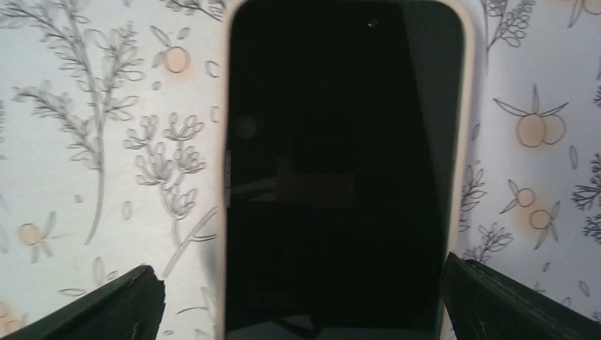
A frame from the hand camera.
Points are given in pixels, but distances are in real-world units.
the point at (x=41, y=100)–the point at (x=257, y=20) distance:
0.086 m
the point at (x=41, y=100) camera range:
0.113 m
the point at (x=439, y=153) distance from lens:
0.102 m
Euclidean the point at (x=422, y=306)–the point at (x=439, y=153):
0.054 m
